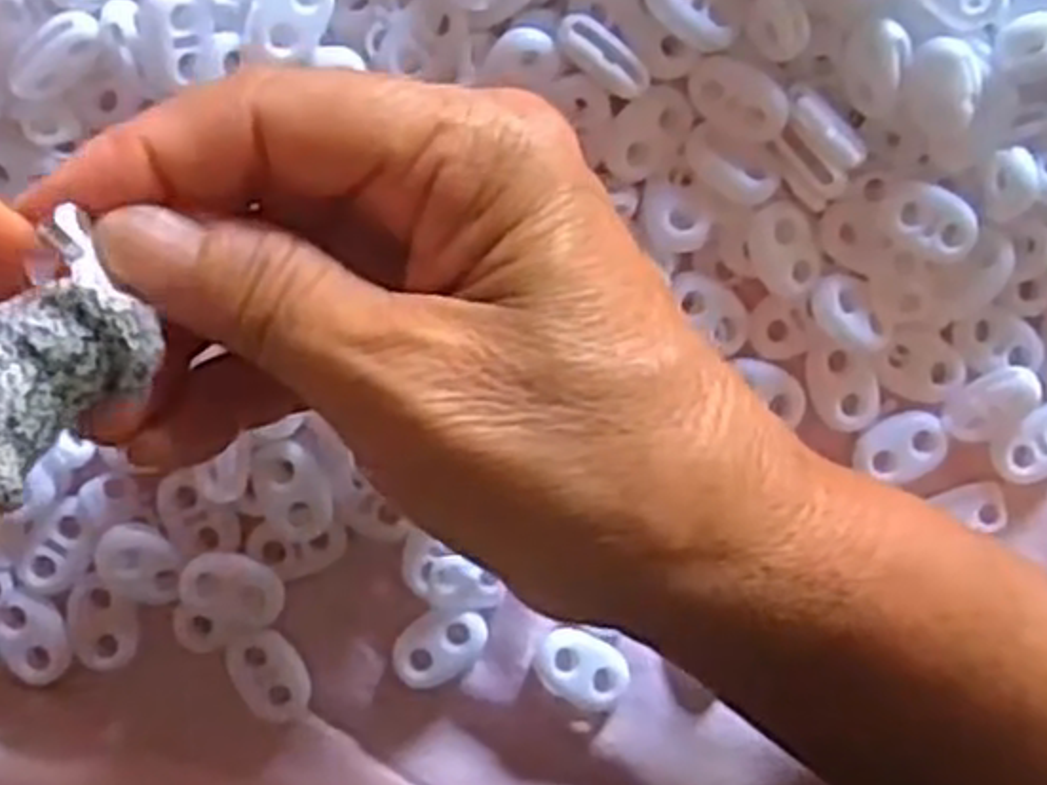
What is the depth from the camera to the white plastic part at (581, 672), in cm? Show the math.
Opposite edges: (534, 671), (630, 671)
Physical size across the view ≈ 2.2 cm
Size in the image = 630 - 534 = 96 px
Focal length ≈ 1300 px
Depth = focal length · physical size / size in the image = 1300 · 2.2 / 96 = 29.8 cm
